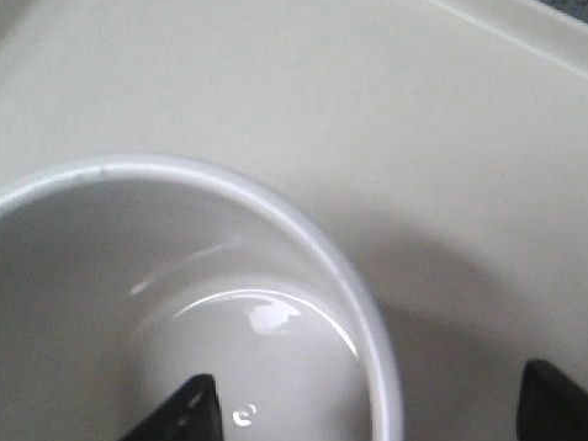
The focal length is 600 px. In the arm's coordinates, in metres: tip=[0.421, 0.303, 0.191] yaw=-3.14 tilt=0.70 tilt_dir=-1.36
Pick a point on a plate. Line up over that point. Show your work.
Plate: pixel (530, 187)
Spot straight below the gripper: (377, 413)
Gap right in the image ≈ 0.040 m
Gap up in the image ≈ 0.068 m
Image right, in the arm's axes = (cos(yaw), sin(yaw)) = (cos(-3.14), sin(-3.14)) = (-1.000, -0.002)
Image up, in the arm's axes = (-sin(yaw), cos(yaw)) = (0.002, -1.000)
Move = gap right · image right + gap up · image up = 0.040 · (-1.000, -0.002) + 0.068 · (0.002, -1.000) = (-0.040, -0.068) m
Goal = tip + move = (0.421, 0.303) + (-0.040, -0.068) = (0.381, 0.235) m
Length of the move = √((-0.040)² + (-0.068)²) = 0.079 m
Lined up to begin with (within 0.02 m)? 0.079 ≥ 0.02, so no
